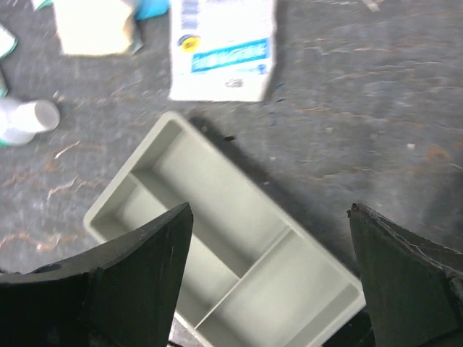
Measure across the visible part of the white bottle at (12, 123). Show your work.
True size ≈ 4.6 cm
Edges: (9, 98), (15, 145)
Apparent size = sqrt((15 - 9)^2 + (145 - 98)^2) = 47 px
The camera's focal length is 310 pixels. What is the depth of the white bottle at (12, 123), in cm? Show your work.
Depth = focal length * true size / apparent size = 310 * 4.6 / 47 = 30.3 cm
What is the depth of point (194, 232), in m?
0.293
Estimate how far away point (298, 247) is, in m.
0.294
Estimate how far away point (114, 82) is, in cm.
31.4
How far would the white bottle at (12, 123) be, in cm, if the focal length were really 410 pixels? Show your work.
Depth = focal length * true size / apparent size = 410 * 4.6 / 47 = 40.1 cm
